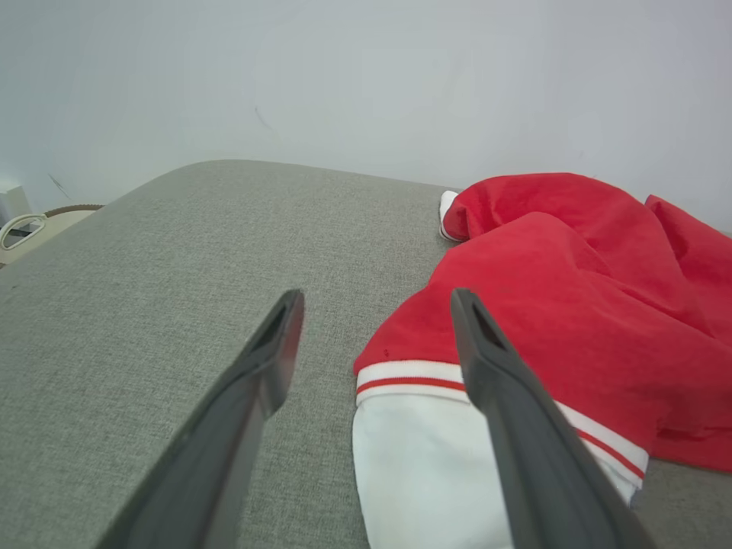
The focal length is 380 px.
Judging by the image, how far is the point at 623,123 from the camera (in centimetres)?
53.8

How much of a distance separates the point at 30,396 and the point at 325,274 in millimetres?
174

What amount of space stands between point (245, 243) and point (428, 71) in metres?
0.412

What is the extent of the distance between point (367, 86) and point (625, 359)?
51.8cm

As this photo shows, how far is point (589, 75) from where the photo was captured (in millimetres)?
511

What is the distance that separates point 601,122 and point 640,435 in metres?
0.531

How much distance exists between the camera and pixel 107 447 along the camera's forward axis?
0.552 ft

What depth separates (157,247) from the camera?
0.945 feet

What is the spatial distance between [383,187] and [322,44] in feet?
0.924

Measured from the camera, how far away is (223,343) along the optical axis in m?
0.214

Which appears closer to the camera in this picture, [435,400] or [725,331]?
[435,400]

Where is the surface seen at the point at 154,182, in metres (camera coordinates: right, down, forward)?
(-0.243, -0.105, 0.420)

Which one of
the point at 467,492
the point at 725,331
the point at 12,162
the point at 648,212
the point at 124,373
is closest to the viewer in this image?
the point at 467,492

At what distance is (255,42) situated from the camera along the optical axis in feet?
1.778

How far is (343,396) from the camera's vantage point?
0.194 m

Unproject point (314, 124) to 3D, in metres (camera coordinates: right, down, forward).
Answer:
(-0.085, -0.243, 0.594)

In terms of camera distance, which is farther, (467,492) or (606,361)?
(606,361)

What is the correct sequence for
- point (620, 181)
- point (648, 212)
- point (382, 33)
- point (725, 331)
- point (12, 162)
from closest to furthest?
point (725, 331)
point (648, 212)
point (382, 33)
point (620, 181)
point (12, 162)

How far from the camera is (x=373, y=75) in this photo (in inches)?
21.51

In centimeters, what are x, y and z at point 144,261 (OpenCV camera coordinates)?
(-16.4, -1.0, 27.2)

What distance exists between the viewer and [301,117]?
23.22 inches

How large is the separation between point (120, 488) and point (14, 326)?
140mm

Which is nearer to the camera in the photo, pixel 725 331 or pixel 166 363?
pixel 166 363
